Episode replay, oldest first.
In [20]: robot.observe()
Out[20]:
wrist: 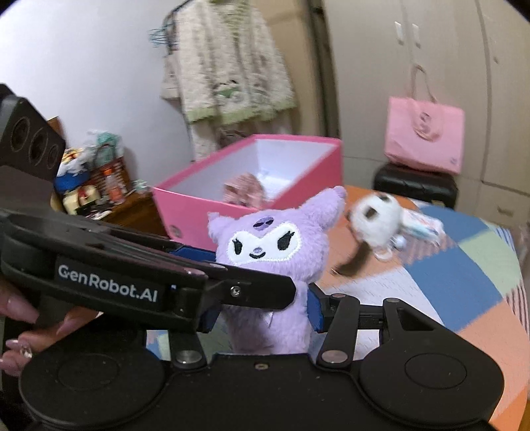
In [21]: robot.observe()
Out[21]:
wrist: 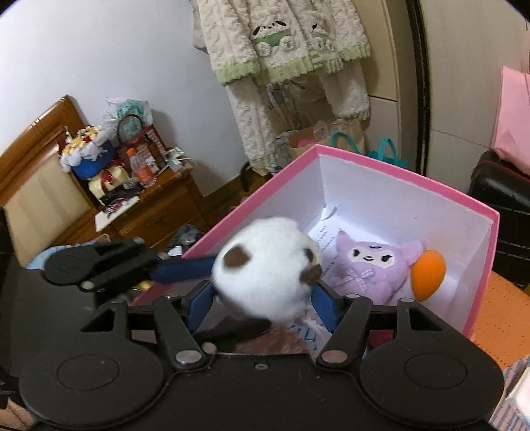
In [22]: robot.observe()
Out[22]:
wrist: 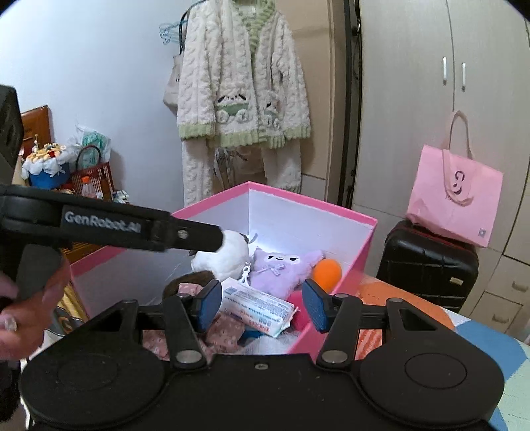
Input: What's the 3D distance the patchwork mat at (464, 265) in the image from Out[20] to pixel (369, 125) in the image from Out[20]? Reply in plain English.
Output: Measured in 3D, the distance from the patchwork mat at (464, 265) in the image from Out[20] to pixel (369, 125) in the image from Out[20] is 0.866 metres.
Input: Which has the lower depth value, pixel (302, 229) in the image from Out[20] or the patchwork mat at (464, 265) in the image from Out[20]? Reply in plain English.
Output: In the depth comparison of pixel (302, 229) in the image from Out[20] and the patchwork mat at (464, 265) in the image from Out[20], the closer one is pixel (302, 229) in the image from Out[20].
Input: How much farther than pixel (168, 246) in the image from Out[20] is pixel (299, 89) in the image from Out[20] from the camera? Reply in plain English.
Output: The depth of pixel (299, 89) in the image from Out[20] minus the depth of pixel (168, 246) in the image from Out[20] comes out to 0.958 metres.
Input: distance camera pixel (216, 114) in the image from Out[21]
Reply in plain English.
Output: By my estimate, pixel (216, 114) in the image from Out[21] is 1.236 metres from the camera.
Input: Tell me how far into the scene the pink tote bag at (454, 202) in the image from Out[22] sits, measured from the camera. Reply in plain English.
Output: The range from the camera to the pink tote bag at (454, 202) in the image from Out[22] is 0.593 metres.
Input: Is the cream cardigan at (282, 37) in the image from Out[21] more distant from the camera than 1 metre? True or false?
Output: False
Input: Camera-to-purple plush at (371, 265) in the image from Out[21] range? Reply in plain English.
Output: The camera is separated from the purple plush at (371, 265) in the image from Out[21] by 0.213 metres.
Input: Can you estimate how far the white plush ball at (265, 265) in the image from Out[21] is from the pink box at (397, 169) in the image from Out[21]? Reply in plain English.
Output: The 3D distance between the pink box at (397, 169) in the image from Out[21] and the white plush ball at (265, 265) in the image from Out[21] comes to 0.158 metres.
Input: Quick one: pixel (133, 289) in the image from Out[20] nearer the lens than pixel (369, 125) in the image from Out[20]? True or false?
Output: True
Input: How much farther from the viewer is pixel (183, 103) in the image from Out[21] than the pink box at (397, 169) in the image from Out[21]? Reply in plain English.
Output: The difference in camera distance, pixel (183, 103) in the image from Out[21] minus the pink box at (397, 169) in the image from Out[21], is 0.908 metres.
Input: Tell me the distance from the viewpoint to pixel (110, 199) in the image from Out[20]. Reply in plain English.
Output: Along the camera's viewing axis, pixel (110, 199) in the image from Out[20] is 1.026 metres out.
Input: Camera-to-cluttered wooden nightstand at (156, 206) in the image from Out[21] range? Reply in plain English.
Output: Measured from the camera, the cluttered wooden nightstand at (156, 206) in the image from Out[21] is 0.931 metres away.
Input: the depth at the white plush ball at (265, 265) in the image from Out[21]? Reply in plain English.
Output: The camera sees the white plush ball at (265, 265) in the image from Out[21] at a depth of 0.126 metres.
